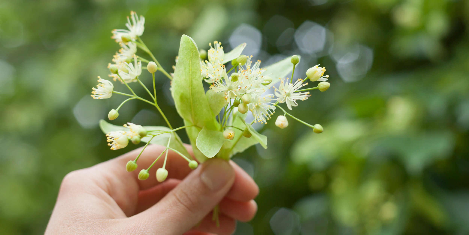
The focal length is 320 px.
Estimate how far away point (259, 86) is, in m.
0.158
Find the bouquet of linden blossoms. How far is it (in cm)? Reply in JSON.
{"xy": [198, 105], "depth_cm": 16.7}
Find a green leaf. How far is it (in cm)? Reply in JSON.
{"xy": [191, 87], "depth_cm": 16.2}
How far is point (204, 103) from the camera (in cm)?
16.6
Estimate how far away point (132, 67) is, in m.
0.166
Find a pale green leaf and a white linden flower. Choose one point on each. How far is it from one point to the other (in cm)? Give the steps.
Pale green leaf: at (209, 142), depth: about 16.1 cm
White linden flower: at (290, 93), depth: about 15.7 cm
Gap across the image: about 4.6 cm
Depth gap = 16.1 - 15.7 = 0.4 cm
Total distance = sqrt(gap across the image^2 + depth gap^2) = sqrt(4.6^2 + 0.4^2) = 4.6 cm
